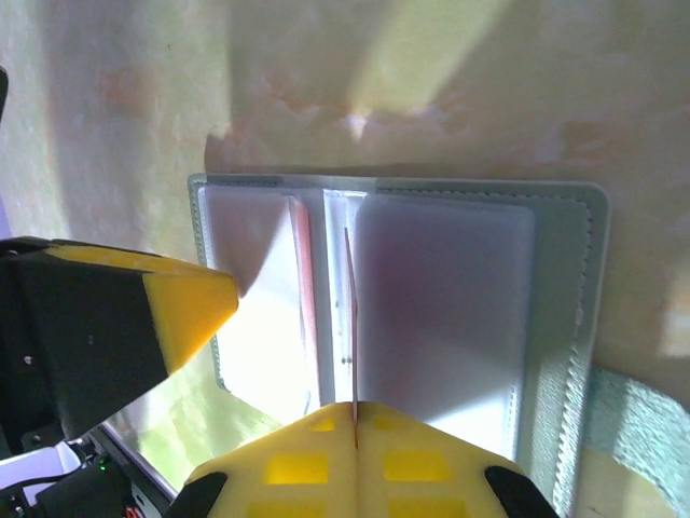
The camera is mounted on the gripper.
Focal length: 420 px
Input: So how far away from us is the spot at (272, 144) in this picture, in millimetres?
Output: It's 151 millimetres away.
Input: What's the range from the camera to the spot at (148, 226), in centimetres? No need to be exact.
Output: 24 centimetres, roughly.
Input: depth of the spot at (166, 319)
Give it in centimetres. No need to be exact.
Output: 14 centimetres or so.
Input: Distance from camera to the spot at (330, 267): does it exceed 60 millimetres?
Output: yes
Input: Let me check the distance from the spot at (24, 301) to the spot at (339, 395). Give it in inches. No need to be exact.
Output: Approximately 4 inches.
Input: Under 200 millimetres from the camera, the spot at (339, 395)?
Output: yes
